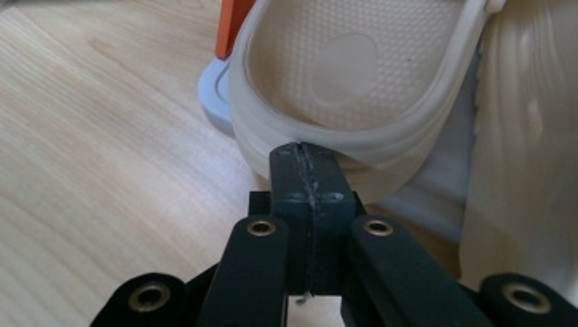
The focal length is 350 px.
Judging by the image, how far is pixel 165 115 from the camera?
185 millimetres

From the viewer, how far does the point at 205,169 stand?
170 mm

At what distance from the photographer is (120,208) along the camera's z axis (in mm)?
164

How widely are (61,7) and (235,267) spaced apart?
0.861ft

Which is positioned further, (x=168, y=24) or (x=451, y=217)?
(x=168, y=24)

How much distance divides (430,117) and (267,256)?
0.063 meters

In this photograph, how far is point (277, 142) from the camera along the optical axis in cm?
11.4

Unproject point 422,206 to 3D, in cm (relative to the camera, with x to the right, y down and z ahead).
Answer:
(5.6, 1.8, 15.1)

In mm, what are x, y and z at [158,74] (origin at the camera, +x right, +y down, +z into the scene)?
(-77, -53, 199)

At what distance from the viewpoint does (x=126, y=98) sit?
0.193 meters

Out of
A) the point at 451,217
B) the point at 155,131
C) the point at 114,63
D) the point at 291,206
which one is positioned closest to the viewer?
the point at 291,206

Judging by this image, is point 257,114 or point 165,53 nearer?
point 257,114

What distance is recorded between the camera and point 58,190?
0.170 metres

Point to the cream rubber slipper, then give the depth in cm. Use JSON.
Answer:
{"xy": [356, 66], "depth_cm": 12.5}

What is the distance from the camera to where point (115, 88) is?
19.6cm

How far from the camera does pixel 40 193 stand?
17.0 centimetres

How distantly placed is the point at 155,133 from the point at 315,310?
0.386ft

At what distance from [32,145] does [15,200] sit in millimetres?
32
